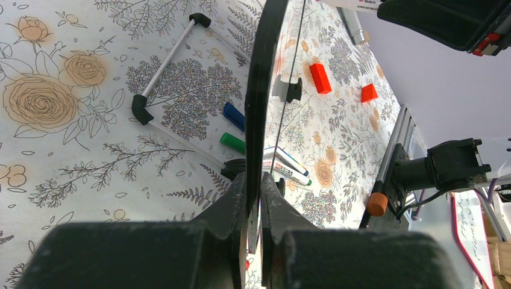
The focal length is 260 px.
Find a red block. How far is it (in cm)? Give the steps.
Location: (318, 72)
Edge pixels: (315, 63), (325, 93)
Size in pixels = √((325 − 315)² + (93 − 63)²) = 32 px
Real size ≈ 5.4 cm
Depth = focal length × real size / size in pixels = 260 × 5.4 / 32 = 43.9 cm
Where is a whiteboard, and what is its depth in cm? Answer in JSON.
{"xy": [467, 213], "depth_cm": 88.3}
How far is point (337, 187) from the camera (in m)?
0.394
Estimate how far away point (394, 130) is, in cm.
65.3
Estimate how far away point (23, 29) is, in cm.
18.0
